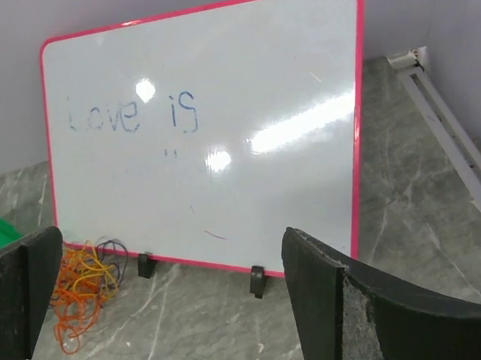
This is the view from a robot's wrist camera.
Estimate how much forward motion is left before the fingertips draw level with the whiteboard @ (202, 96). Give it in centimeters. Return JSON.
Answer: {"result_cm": 28.0}
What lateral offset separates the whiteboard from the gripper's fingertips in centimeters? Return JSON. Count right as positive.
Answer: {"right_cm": 2.4}
